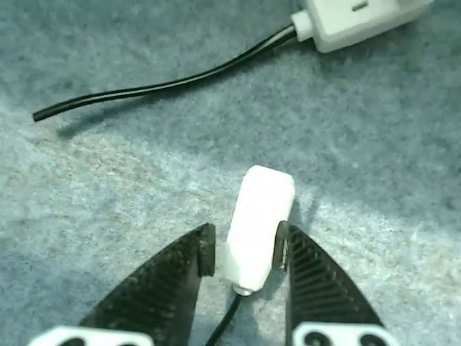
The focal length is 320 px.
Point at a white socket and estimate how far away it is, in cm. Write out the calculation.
Location: (261, 205)
Endpoints: (237, 293), (274, 170)
Apparent size = sqrt((274 - 237)**2 + (293 - 170)**2) = 128 px
Real size ~ 5.5 cm
Depth = focal length * real size / apparent size = 320 * 5.5 / 128 = 13.8 cm
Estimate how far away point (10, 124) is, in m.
0.164
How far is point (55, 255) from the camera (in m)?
0.165
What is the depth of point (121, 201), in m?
0.162
